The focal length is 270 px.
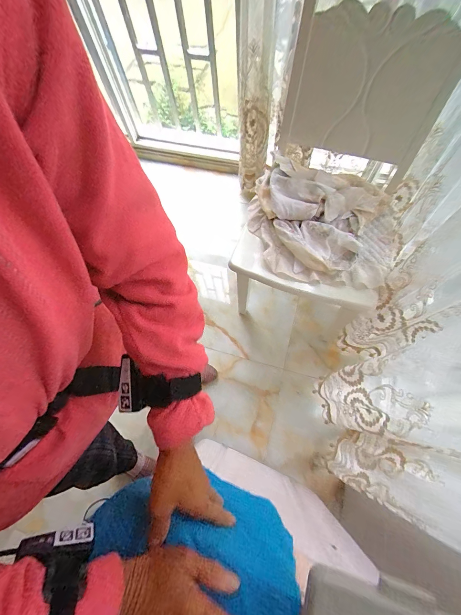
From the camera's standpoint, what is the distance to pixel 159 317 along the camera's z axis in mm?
263

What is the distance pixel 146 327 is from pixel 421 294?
0.631 metres

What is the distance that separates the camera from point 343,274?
0.736 meters

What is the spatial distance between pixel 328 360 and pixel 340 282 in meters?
0.492

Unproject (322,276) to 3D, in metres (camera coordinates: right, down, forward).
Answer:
(0.262, -0.089, 0.764)

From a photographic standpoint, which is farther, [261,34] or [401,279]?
[261,34]

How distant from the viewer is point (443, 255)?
58.5 cm

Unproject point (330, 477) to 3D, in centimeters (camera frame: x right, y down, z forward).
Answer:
(34.9, 59.5, 94.1)

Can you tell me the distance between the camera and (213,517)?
319 millimetres

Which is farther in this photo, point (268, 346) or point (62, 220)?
point (268, 346)

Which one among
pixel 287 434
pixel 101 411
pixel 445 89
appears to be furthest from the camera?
pixel 287 434

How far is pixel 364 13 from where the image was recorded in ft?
1.861

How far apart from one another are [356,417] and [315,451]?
1.103 feet

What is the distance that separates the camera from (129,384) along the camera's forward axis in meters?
0.319

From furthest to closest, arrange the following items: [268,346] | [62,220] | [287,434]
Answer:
[268,346] > [287,434] > [62,220]

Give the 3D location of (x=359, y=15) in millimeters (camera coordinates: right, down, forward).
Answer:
(274, -622, 571)

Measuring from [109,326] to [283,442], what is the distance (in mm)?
879

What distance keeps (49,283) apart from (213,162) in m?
1.500

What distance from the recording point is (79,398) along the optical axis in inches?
11.77

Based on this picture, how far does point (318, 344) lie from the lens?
3.787 ft

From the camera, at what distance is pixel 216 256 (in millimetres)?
1754

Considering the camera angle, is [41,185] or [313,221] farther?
[313,221]

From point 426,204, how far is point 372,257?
6.93 inches
